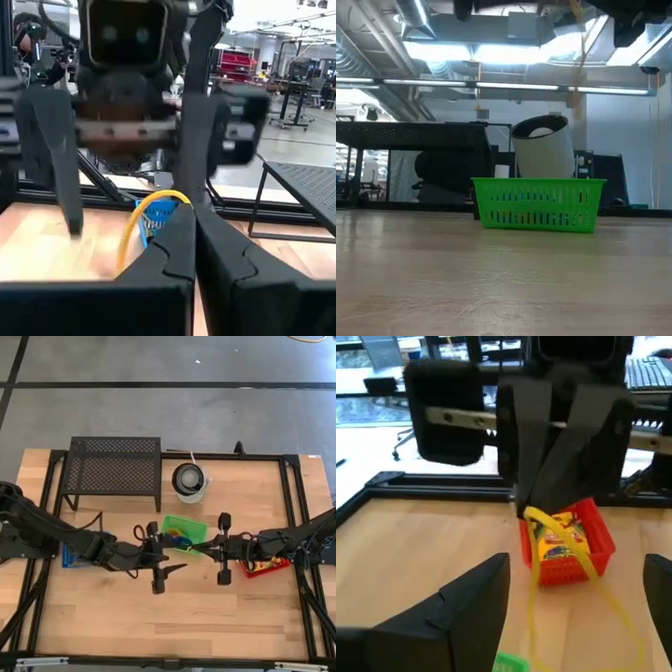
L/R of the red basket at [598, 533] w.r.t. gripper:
Right.
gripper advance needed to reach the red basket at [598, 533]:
296 mm.
